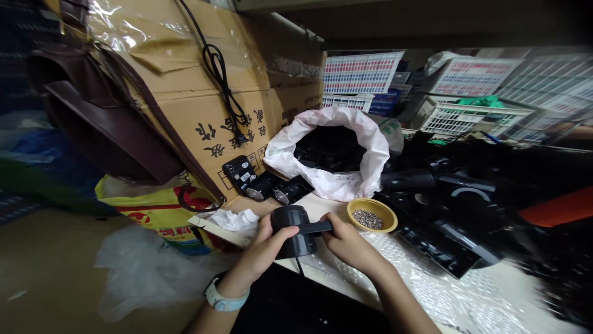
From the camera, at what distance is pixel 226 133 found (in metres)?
0.318

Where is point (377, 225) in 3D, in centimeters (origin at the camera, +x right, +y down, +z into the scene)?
(19.1, 18.7, 34.1)

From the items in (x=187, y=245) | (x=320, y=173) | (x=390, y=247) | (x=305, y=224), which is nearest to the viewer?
(x=305, y=224)

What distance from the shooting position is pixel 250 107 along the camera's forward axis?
354 millimetres

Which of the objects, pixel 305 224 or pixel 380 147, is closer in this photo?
pixel 305 224

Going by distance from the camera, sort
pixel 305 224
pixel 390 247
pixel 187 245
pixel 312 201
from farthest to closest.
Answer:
pixel 187 245
pixel 312 201
pixel 390 247
pixel 305 224

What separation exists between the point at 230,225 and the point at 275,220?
0.408 ft

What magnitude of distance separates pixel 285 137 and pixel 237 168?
0.630 ft

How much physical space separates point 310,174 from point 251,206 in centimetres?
21.6

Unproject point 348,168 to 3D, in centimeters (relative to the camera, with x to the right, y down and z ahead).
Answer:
(17.1, 1.4, 47.3)

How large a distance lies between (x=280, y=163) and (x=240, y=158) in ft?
0.443

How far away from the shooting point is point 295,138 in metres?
0.460

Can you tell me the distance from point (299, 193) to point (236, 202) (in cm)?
18.0

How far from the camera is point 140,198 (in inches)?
18.03

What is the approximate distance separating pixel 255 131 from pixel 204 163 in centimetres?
17.6

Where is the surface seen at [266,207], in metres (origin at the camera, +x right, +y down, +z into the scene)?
(-0.077, 0.150, 0.396)

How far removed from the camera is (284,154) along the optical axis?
0.474m

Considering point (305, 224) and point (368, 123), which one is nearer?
point (305, 224)

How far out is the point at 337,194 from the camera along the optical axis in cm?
43.7

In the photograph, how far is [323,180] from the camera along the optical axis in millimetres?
485

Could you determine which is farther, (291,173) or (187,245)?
(187,245)

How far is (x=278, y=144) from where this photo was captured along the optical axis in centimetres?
46.7

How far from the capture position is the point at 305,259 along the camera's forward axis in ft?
0.945
